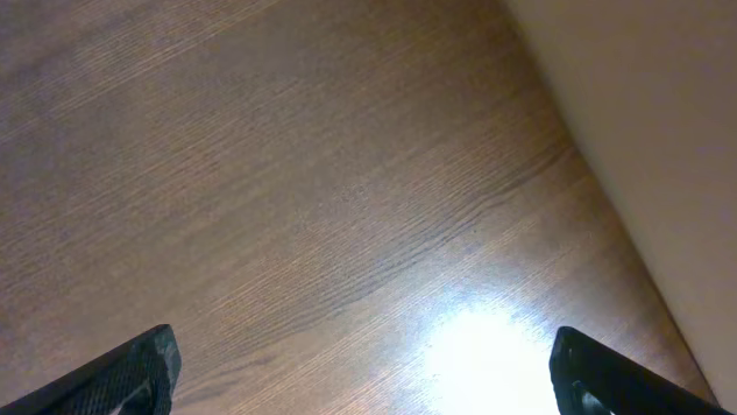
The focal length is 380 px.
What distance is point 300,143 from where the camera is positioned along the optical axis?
1.137 ft

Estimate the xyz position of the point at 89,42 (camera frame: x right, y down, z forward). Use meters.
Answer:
(-0.239, -0.141, 0.318)

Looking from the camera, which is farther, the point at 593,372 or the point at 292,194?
the point at 292,194

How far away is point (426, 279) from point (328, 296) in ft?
0.31

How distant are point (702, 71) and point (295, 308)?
1.201ft

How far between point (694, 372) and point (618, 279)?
14.2 cm

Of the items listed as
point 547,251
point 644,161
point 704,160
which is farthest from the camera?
point 547,251

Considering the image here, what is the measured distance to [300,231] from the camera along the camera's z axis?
34.5cm

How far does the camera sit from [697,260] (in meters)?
0.35

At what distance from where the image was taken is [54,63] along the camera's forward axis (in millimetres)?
313

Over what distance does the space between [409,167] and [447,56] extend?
0.12 meters

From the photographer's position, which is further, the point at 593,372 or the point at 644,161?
the point at 644,161

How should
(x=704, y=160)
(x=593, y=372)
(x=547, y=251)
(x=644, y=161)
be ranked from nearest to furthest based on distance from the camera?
1. (x=593, y=372)
2. (x=704, y=160)
3. (x=644, y=161)
4. (x=547, y=251)

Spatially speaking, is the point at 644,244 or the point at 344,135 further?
the point at 644,244

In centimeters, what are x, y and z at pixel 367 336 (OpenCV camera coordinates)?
(-0.1, 12.0, 35.4)

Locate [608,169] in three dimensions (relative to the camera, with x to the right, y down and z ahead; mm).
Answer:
(246, -39, 387)

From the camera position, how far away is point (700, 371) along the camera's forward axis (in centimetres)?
41.9

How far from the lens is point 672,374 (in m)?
0.41

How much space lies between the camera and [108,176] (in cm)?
31.8

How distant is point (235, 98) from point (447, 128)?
0.20 m

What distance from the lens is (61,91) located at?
12.33 inches

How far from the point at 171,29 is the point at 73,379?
0.35 m

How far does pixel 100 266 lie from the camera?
31.5 centimetres
